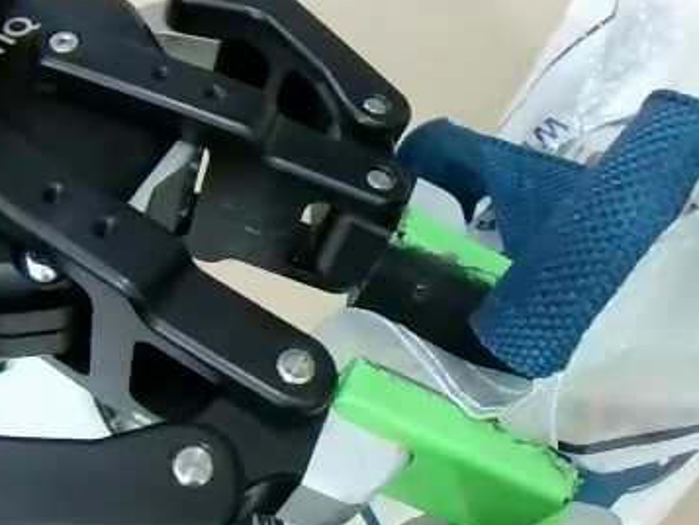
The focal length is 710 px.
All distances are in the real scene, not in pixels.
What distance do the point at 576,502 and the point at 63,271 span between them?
90 mm

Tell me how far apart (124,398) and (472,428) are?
0.179 ft

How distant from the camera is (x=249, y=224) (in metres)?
0.132

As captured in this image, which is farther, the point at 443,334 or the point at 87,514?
the point at 443,334

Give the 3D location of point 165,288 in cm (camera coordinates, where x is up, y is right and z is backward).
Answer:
(-0.3, -2.5, -9.6)

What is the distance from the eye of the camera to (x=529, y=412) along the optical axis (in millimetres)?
112

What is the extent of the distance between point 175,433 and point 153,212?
0.042 m

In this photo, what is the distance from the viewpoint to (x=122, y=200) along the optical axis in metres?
0.109

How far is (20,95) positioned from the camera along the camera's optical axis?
4.40 inches

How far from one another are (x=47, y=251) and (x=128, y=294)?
0.045 ft

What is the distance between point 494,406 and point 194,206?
6.5 centimetres

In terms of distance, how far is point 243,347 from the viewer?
95 mm

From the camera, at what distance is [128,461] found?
8.5cm

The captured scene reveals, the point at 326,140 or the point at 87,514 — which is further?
the point at 326,140

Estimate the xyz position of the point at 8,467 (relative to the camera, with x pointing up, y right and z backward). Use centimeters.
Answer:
(-2.4, -4.3, -8.0)

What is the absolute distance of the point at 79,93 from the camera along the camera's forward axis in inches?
4.48

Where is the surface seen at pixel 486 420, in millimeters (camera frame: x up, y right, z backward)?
(-25, 21, -110)

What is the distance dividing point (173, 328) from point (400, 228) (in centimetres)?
4.9

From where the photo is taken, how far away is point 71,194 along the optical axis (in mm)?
96

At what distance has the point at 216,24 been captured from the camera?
0.485 ft
